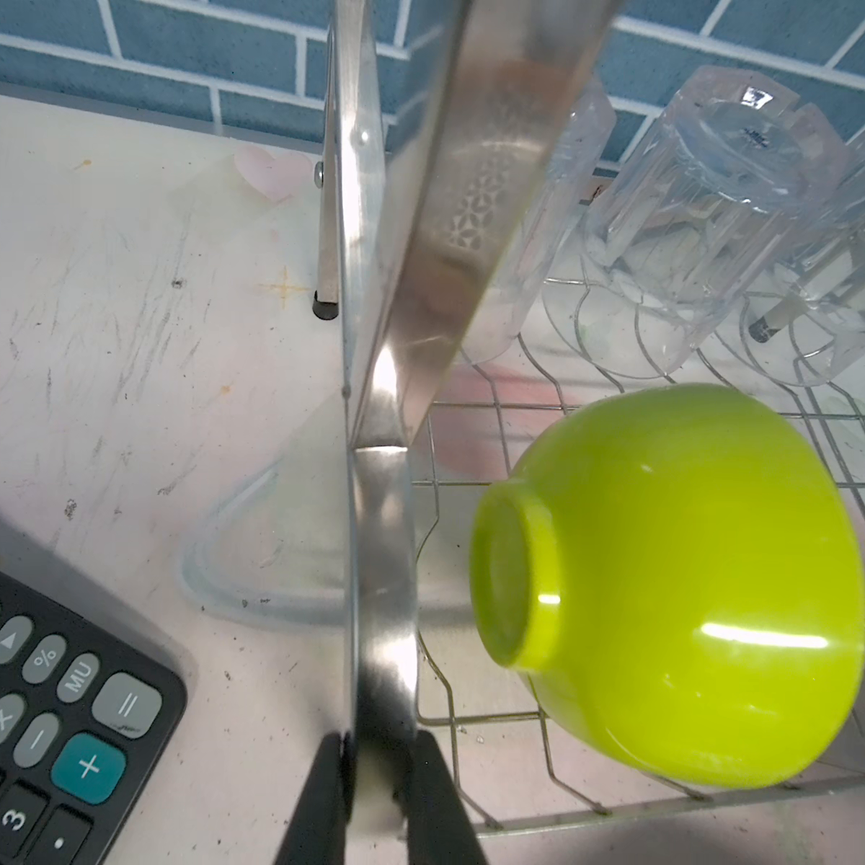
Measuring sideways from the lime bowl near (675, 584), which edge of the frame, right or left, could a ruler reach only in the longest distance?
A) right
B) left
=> B)
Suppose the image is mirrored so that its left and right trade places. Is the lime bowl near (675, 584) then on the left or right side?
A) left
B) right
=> A)
